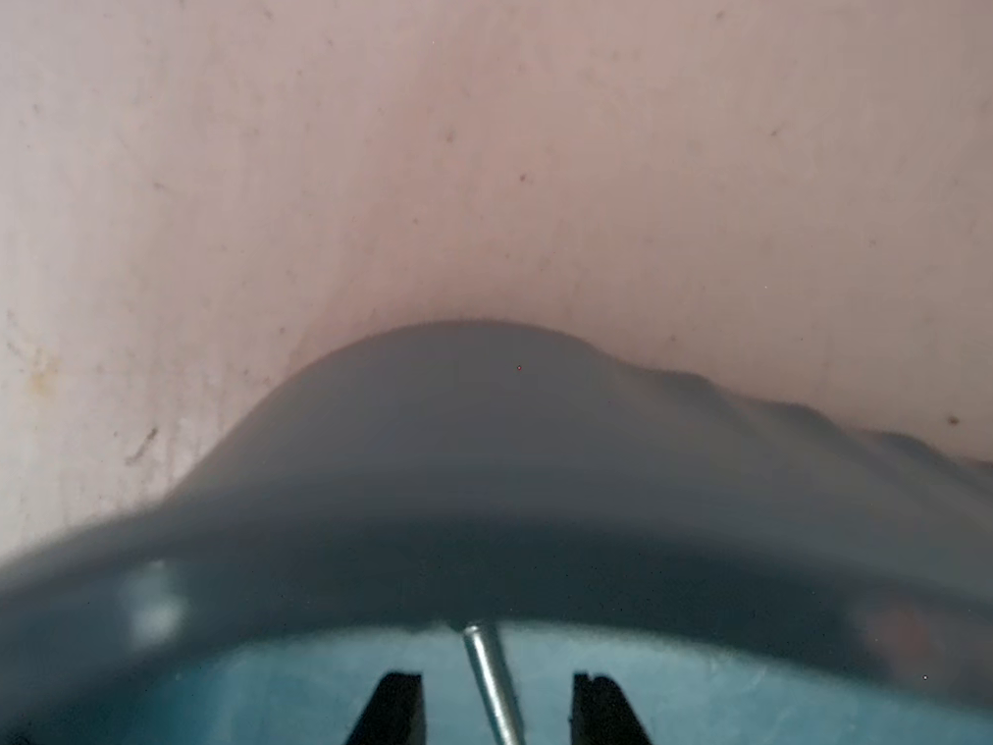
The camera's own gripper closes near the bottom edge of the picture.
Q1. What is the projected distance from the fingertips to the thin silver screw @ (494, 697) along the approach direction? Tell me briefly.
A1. The thin silver screw @ (494, 697): 1.3 centimetres.

